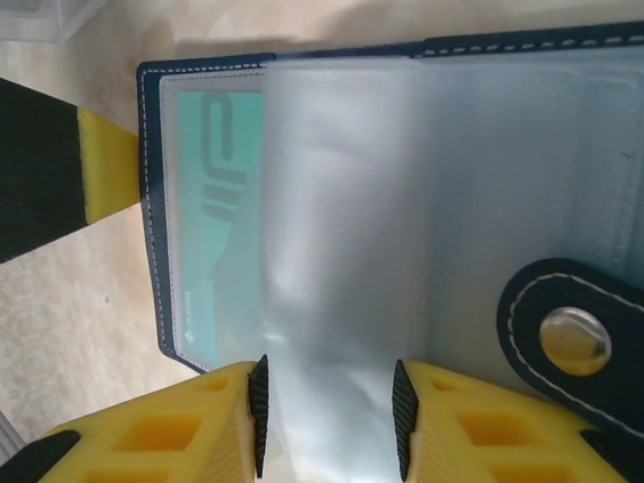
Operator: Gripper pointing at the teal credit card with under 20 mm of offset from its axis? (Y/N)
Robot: N
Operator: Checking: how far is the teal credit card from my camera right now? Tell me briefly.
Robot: 143 mm or so.
